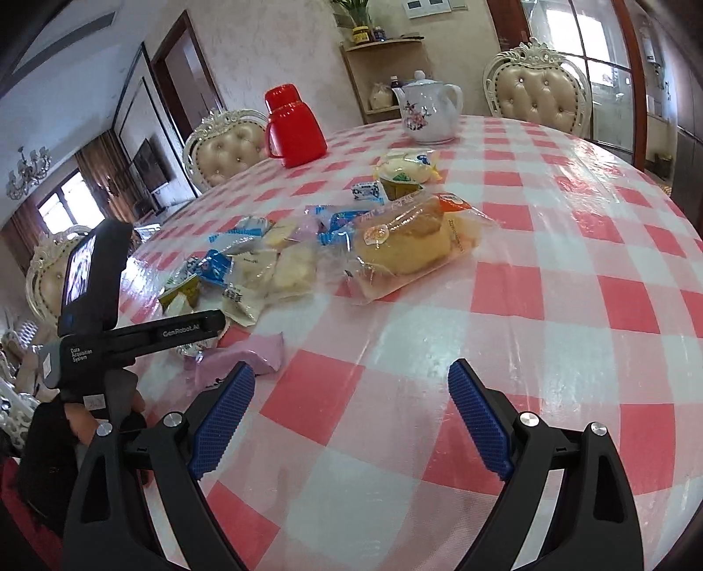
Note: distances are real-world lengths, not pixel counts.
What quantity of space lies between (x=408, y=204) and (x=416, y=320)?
9.1cm

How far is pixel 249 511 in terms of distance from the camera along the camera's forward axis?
0.109 meters

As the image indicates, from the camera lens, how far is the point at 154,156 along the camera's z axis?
8.054 ft

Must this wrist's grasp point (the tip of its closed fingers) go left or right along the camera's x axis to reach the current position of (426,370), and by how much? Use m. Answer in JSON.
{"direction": "right", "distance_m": 0.043}

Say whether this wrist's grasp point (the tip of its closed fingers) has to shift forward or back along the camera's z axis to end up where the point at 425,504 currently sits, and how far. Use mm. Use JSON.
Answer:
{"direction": "back", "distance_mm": 33}

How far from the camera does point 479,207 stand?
272mm

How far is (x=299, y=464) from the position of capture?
129mm

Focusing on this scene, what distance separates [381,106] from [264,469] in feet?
4.696

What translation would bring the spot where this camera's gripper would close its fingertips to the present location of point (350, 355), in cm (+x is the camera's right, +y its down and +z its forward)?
(-0.2, 0.6, 4.9)

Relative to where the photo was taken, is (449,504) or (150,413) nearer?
(449,504)

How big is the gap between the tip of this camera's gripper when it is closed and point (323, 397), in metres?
0.046

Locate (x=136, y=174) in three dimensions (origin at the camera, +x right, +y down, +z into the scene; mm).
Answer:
(-3561, -1939, 3085)

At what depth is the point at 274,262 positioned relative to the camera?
0.250m

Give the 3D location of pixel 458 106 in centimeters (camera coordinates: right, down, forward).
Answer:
(20.8, -36.4, 41.1)

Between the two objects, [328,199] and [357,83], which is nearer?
[328,199]

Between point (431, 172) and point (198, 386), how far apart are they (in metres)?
0.356

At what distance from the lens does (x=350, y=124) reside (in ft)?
3.918

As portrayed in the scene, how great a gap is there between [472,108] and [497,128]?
2.631 feet

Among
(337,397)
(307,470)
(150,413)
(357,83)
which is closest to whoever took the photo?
(307,470)

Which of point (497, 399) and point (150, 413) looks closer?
point (497, 399)

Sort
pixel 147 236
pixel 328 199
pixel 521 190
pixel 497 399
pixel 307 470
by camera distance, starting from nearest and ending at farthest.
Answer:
1. pixel 497 399
2. pixel 307 470
3. pixel 521 190
4. pixel 328 199
5. pixel 147 236

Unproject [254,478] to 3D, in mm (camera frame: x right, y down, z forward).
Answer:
(-59, 112, 125)

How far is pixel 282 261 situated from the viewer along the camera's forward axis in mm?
259

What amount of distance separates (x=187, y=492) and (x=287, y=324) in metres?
0.178

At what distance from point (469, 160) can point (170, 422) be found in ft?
1.588

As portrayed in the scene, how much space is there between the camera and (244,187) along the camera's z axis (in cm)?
67.3

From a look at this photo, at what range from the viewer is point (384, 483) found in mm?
111
